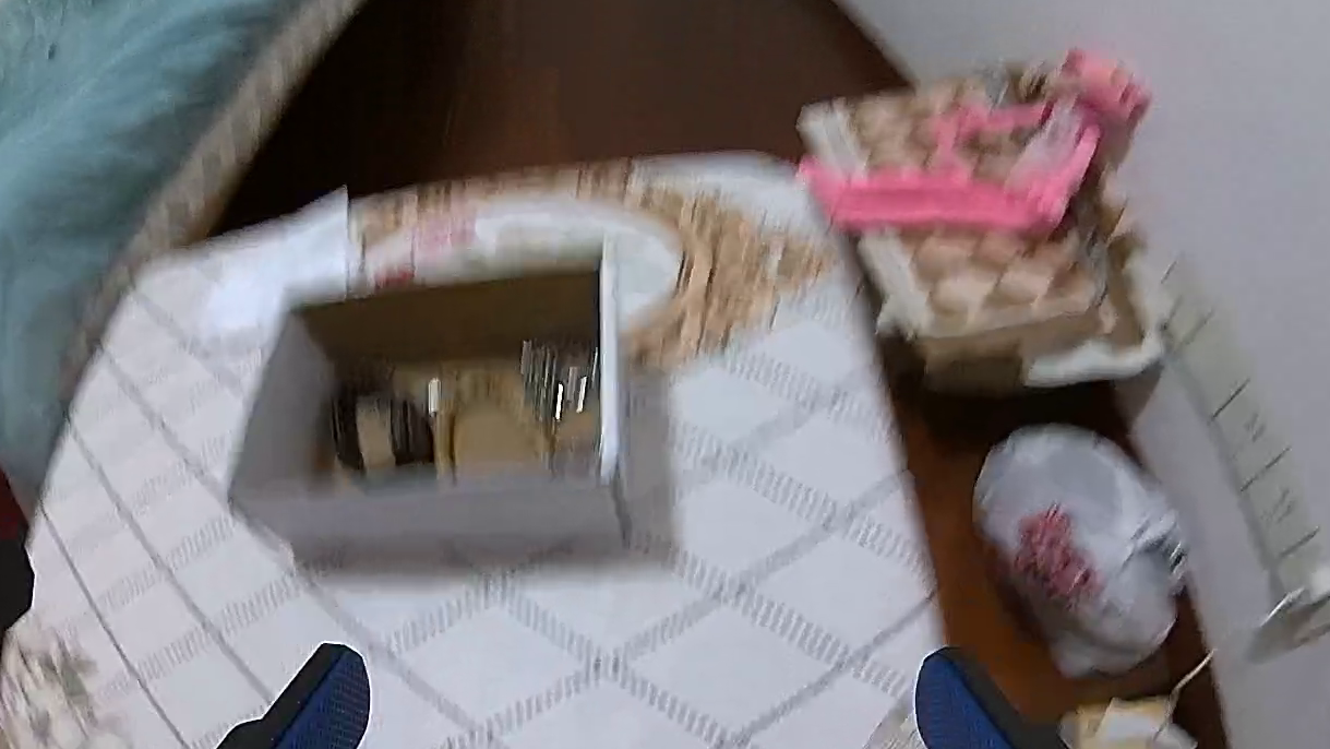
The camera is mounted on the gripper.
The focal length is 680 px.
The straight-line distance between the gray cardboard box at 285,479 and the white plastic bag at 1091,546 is 673 millimeters.
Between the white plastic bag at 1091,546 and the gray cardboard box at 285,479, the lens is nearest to the gray cardboard box.
